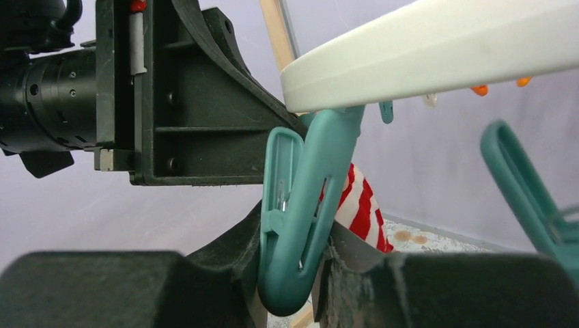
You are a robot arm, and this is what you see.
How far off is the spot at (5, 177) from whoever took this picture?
0.463 m
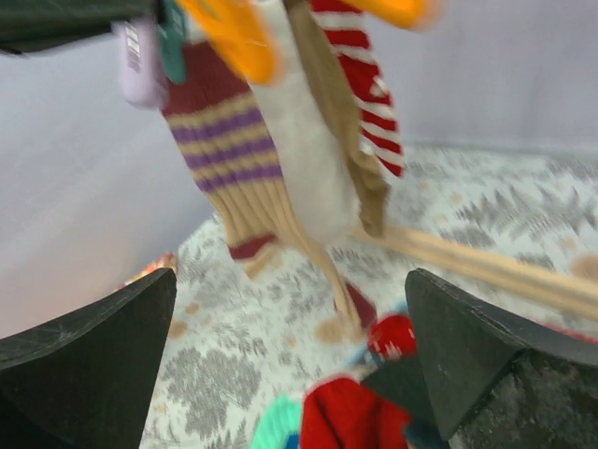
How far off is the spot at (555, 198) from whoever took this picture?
0.508 m
